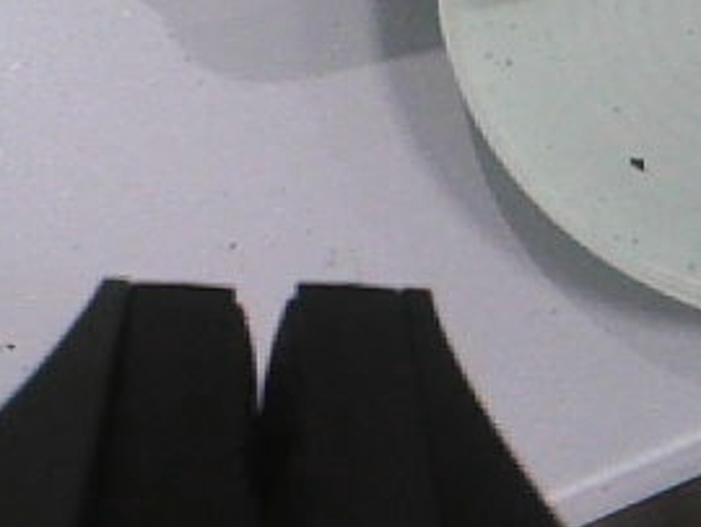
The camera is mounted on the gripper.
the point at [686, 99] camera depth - 0.357 metres
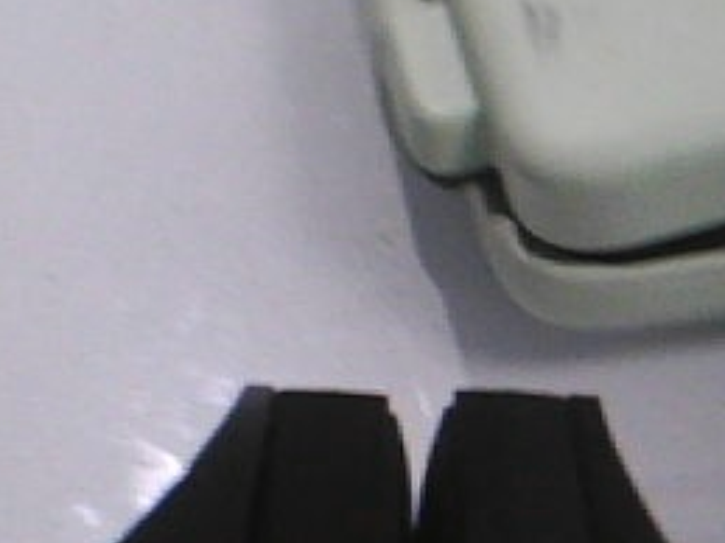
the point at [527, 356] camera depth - 0.430 metres
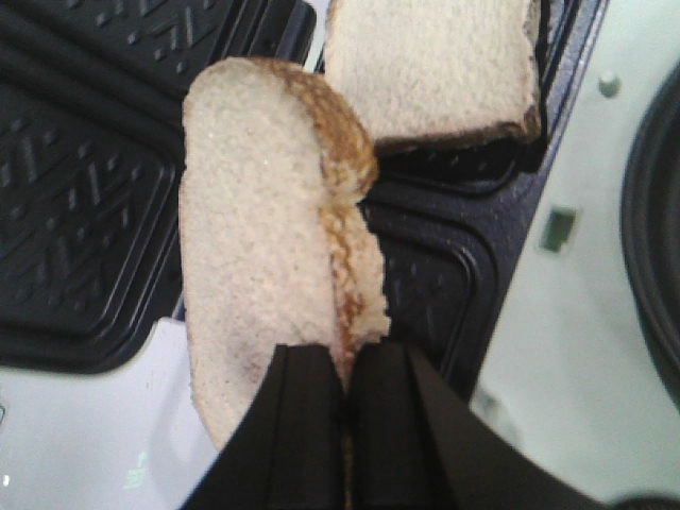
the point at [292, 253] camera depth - 0.117 metres
